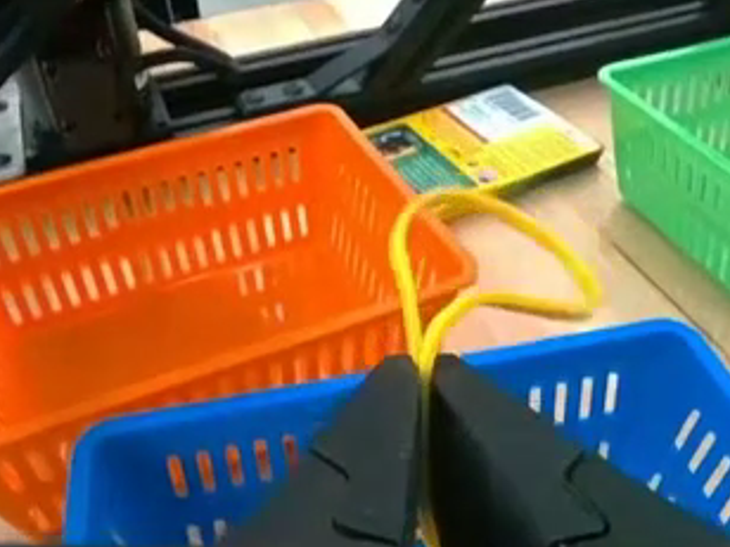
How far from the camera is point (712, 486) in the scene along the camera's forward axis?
0.185 metres

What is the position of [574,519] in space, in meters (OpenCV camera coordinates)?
(0.017, 0.020, 0.063)

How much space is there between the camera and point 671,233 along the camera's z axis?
30.0 centimetres

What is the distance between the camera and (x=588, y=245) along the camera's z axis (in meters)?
0.310

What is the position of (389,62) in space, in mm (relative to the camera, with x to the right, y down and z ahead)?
(12, -100, 362)

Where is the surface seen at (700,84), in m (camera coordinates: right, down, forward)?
(0.140, -0.079, 0.318)

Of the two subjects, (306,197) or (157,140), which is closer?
(306,197)

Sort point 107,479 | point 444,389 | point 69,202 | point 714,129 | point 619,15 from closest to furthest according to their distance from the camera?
point 444,389, point 107,479, point 69,202, point 714,129, point 619,15

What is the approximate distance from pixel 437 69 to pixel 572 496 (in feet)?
1.133

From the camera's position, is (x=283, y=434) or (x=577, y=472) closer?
(x=577, y=472)

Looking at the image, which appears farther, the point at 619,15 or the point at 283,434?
the point at 619,15

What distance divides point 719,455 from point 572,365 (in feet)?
0.127

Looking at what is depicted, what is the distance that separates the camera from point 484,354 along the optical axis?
0.624ft

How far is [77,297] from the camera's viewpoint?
281mm

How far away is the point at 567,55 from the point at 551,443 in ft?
1.176

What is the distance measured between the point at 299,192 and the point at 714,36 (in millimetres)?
280

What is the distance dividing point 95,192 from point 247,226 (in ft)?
0.193

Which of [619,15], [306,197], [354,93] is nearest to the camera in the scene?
[306,197]

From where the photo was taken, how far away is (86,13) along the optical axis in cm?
30.1

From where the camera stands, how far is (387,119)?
1.247 ft

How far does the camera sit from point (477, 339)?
10.70 inches

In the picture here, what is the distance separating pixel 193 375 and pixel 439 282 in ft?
0.237

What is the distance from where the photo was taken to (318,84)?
14.23 inches
